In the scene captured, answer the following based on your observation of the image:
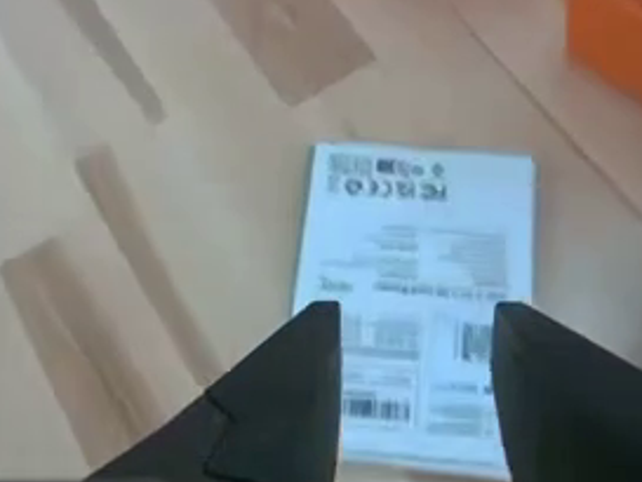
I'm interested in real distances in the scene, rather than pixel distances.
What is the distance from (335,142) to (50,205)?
0.376 ft

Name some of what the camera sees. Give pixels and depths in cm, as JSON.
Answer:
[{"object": "white printed card", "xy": [412, 304], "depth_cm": 26.2}]

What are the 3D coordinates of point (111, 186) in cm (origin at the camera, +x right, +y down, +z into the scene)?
(-8.3, -2.2, 30.2)

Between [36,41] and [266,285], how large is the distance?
0.156m

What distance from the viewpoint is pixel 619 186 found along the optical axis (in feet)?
0.968

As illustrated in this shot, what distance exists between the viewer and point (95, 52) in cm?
33.0

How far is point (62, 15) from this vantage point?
1.113 ft

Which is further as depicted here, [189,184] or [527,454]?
[189,184]

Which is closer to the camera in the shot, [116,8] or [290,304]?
[290,304]

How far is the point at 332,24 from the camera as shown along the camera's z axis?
332 mm

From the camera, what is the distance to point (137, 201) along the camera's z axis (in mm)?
299

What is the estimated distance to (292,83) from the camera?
1.048 feet

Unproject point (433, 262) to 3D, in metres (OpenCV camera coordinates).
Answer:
(0.040, 0.007, 0.267)

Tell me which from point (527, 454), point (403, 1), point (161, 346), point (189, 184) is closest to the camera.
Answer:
point (527, 454)

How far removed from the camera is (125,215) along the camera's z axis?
297 mm

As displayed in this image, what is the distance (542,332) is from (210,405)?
0.140ft

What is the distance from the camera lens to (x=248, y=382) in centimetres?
7.9

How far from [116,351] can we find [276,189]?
0.085 metres
